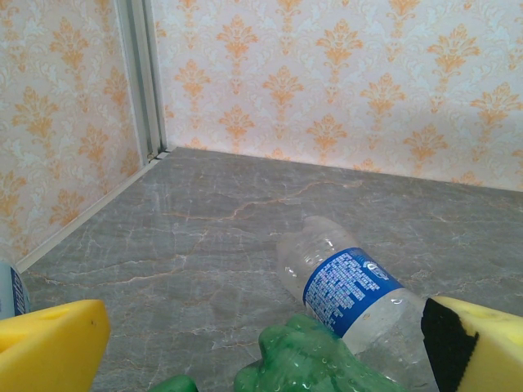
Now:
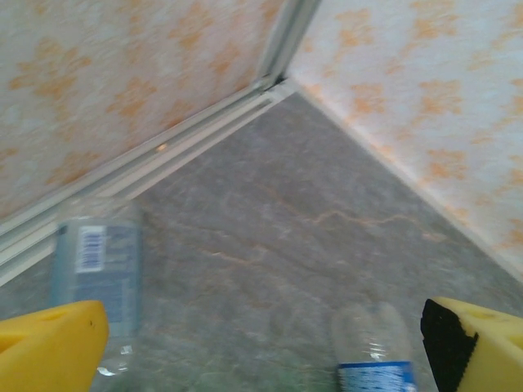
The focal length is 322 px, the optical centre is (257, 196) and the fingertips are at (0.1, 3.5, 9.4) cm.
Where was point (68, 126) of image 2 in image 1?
out of view
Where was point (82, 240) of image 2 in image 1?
out of view
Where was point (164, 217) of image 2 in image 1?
[62, 274]
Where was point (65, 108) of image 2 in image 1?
out of view
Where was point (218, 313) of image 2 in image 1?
[150, 328]
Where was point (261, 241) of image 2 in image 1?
[179, 251]
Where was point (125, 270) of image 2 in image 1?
out of view
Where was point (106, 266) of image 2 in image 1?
out of view
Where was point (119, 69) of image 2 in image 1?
out of view
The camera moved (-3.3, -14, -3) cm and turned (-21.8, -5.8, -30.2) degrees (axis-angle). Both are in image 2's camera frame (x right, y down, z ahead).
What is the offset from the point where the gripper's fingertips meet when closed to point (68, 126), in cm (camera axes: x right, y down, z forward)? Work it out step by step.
Same point in image 1: out of view, so can't triangulate
Estimated depth: about 27.9 cm
Right of the camera: about -16.6 cm
Down from the camera: about -6.2 cm
Offset = (right, down, depth) - fingertips = (-16.6, -6.2, 27.9) - (0.1, 3.5, 9.4) = (-16.7, -9.7, 18.5) cm
If I closed now, would that point be between the fingertips? no
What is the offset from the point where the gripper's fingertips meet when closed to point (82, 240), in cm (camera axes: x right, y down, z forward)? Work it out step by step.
Same point in image 1: out of view, so can't triangulate
Estimated depth: about 22.1 cm
Right of the camera = (x - centre x) * depth / focal length = (82 - 257) * 22.1 / 322 = -12.0 cm
Down from the camera = (y - centre y) * depth / focal length = (240 - 196) * 22.1 / 322 = 3.0 cm
Offset = (right, down, depth) - fingertips = (-12.0, 3.0, 22.1) - (0.1, 3.5, 9.4) = (-12.1, -0.5, 12.7) cm
If I closed now, would that point be between the fingertips? no
